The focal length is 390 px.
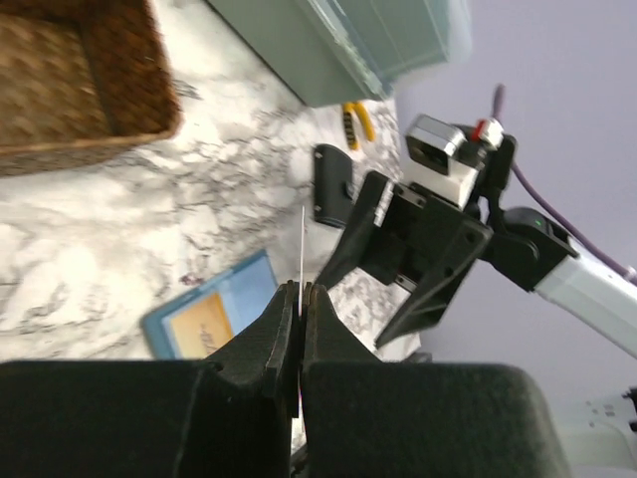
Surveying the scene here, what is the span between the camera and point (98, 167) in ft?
0.91

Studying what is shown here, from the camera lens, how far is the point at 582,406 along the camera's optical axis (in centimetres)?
44.3

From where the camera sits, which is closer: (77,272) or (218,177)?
(77,272)

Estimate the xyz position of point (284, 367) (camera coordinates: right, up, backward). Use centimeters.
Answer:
(-0.8, -2.5, -7.8)

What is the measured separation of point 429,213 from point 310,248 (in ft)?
0.66

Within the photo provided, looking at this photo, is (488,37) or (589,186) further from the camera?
(488,37)

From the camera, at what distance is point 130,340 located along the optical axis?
286mm

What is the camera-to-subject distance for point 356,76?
43.1 cm

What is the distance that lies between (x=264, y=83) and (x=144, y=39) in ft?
0.73

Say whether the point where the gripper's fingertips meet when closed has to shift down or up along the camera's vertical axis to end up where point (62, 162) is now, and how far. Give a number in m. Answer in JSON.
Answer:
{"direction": "up", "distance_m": 0.066}

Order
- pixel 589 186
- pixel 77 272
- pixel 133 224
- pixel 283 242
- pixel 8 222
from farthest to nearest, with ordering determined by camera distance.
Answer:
pixel 589 186 → pixel 283 242 → pixel 133 224 → pixel 77 272 → pixel 8 222

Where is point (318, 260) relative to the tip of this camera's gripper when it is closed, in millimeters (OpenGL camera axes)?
(2, -3, -365)

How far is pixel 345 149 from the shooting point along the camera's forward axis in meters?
0.61

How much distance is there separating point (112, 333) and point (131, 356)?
2.4 cm

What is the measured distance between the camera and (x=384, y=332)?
0.999 ft

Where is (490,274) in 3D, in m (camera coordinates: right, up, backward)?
(0.339, -0.061, -0.782)

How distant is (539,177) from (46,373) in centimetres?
83.0

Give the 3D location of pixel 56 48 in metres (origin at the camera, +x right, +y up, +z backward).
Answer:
(-0.177, 0.130, -0.257)

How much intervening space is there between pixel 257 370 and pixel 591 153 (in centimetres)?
80.8

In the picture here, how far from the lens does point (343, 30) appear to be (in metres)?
0.38

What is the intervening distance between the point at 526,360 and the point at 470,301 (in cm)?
15.2

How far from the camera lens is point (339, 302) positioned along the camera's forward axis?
55.5 centimetres

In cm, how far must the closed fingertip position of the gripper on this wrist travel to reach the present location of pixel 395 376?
11.7

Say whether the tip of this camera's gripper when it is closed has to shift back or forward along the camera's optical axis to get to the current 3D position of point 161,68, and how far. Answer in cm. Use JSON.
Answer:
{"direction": "forward", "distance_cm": 9.0}

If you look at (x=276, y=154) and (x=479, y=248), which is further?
(x=276, y=154)

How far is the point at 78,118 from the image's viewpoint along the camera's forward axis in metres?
0.27

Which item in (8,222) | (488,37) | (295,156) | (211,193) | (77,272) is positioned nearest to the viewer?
(8,222)
